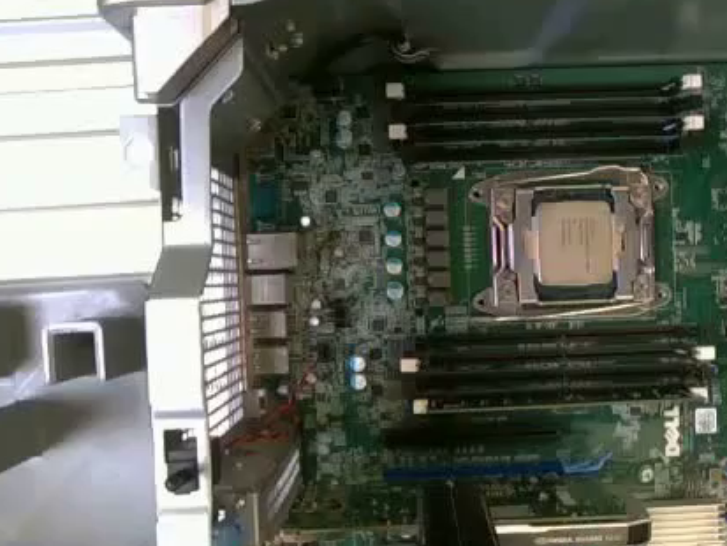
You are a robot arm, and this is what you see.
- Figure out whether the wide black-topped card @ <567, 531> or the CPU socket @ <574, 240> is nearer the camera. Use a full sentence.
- Between the CPU socket @ <574, 240> and the wide black-topped card @ <567, 531>, the one closer to the camera is the wide black-topped card.
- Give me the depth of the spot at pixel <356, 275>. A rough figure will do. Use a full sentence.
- The image puts the spot at pixel <356, 275> at a depth of 359mm.
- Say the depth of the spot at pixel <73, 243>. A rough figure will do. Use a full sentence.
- From the lens, the spot at pixel <73, 243> is about 388mm away.
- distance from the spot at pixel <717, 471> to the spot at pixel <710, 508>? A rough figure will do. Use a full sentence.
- The 3D distance between the spot at pixel <717, 471> and the spot at pixel <710, 508> comes to 19mm.
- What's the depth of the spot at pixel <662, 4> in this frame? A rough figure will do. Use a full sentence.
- From the lens, the spot at pixel <662, 4> is about 279mm away.
